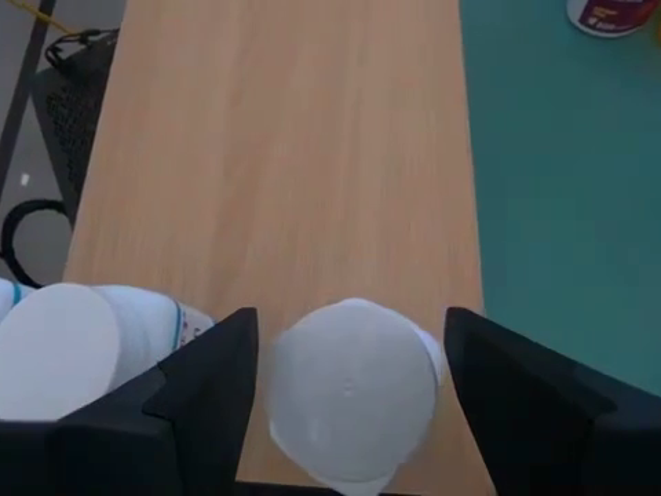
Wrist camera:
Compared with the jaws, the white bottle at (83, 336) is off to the left.
